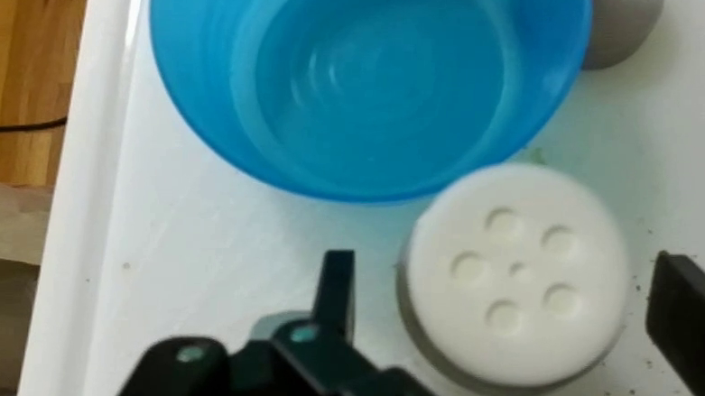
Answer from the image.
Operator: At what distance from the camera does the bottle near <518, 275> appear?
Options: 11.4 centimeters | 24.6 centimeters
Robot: 11.4 centimeters
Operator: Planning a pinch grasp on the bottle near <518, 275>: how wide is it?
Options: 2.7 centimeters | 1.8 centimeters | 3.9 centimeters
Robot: 3.9 centimeters
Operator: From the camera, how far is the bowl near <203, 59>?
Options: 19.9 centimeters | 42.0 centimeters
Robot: 19.9 centimeters
